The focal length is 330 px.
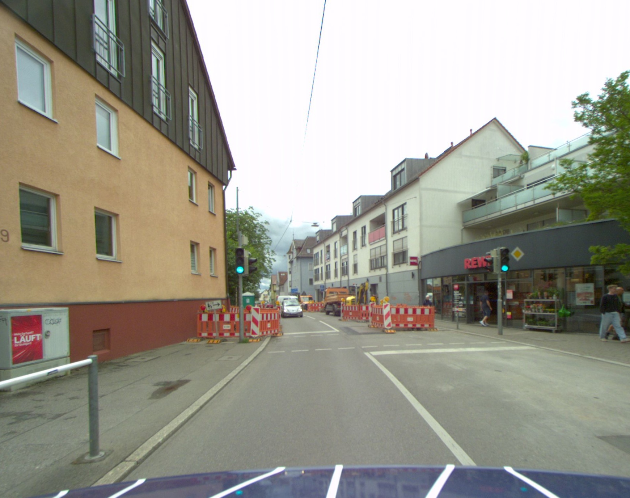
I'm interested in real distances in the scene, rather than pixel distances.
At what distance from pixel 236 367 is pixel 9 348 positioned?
4048 millimetres

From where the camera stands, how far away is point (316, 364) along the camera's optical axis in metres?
7.99

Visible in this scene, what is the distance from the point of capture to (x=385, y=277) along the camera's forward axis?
100.0 feet

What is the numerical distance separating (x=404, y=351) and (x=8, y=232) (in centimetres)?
934

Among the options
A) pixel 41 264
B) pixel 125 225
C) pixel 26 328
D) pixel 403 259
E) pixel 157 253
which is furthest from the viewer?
pixel 403 259

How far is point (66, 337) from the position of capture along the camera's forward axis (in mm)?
7137

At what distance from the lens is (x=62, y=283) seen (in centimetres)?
743

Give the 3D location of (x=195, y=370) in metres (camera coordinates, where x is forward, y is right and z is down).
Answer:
(7.64, -2.78, 2.87)

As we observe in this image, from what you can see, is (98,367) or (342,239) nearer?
(98,367)

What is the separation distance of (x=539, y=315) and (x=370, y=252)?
2183 centimetres

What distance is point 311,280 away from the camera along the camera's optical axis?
69302mm

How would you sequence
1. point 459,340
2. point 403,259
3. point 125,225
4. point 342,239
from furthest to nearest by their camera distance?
point 342,239
point 403,259
point 459,340
point 125,225

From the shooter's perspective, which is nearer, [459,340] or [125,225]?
[125,225]

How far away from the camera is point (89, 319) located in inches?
311

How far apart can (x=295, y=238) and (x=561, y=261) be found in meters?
69.9

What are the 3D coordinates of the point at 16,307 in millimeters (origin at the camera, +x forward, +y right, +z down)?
(6432, -5461, 1108)

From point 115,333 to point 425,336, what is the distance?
11.1 m

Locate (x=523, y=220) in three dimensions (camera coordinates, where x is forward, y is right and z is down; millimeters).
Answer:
(22011, 14330, -1941)

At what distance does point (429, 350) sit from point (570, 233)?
8.71 m

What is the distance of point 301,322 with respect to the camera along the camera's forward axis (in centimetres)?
2212

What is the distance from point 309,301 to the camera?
153 feet

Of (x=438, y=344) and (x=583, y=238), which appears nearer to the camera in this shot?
(x=438, y=344)

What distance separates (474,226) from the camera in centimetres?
2449
